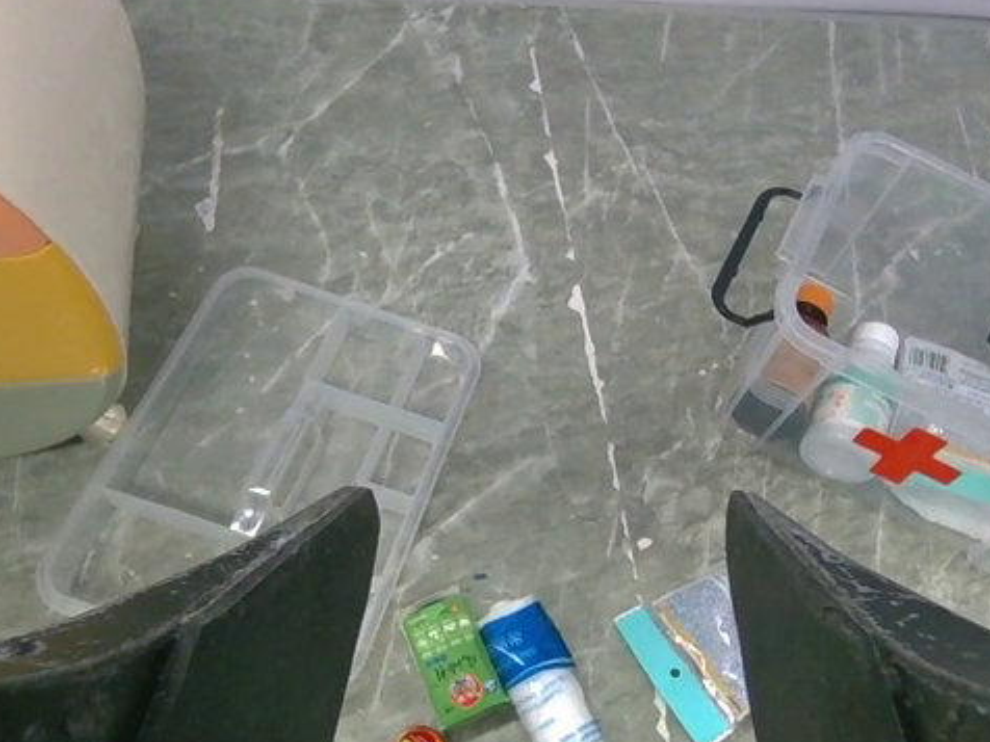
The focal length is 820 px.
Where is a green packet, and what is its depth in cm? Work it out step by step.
Pixel: (444, 637)
Edges: (431, 600), (475, 717)
Size in the image = √((475 - 431)² + (717 - 600)²) = 125 px
Physical size ≈ 5.9 cm
Depth = focal length · physical size / size in the image = 820 · 5.9 / 125 = 38.7 cm
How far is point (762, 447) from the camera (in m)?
0.495
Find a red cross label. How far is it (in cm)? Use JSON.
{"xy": [909, 454], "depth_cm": 43.3}
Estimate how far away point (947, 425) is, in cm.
39.6
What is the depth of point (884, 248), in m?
0.519
